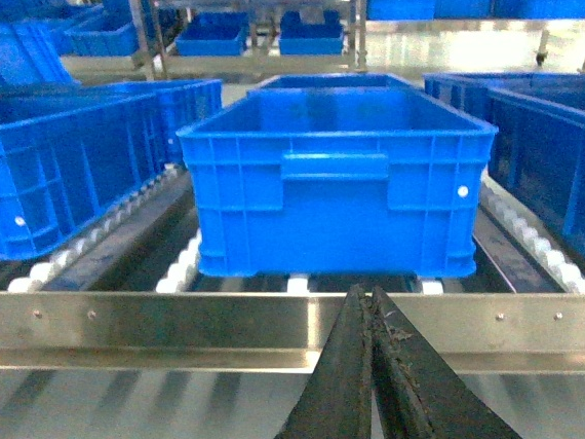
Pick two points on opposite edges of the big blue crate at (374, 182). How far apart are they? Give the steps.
Physical size ≈ 29.0 cm
Opposite edges: (194, 181), (479, 183)
Apparent size = sqrt((479 - 194)^2 + (183 - 181)^2) = 285 px
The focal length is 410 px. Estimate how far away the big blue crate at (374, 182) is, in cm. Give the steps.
Depth = focal length * physical size / apparent size = 410 * 29.0 / 285 = 41.7 cm
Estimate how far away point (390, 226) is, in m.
0.429
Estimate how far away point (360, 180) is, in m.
0.406
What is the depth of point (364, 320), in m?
0.084
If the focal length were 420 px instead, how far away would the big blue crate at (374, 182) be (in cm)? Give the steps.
Depth = focal length * physical size / apparent size = 420 * 29.0 / 285 = 42.7 cm
